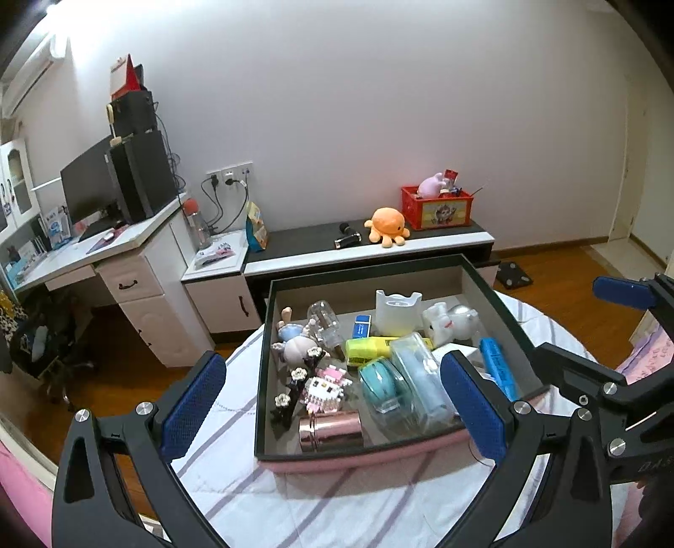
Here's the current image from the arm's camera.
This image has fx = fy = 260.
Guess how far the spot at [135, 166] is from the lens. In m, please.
Approximately 0.742 m.
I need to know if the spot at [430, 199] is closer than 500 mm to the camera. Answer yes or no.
No.
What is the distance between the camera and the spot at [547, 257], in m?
That's 1.543 m.
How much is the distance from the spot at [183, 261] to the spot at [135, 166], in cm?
Just about 48.9 cm.
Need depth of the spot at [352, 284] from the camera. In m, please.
Roughly 0.350 m from the viewpoint.
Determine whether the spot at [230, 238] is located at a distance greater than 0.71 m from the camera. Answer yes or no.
Yes.
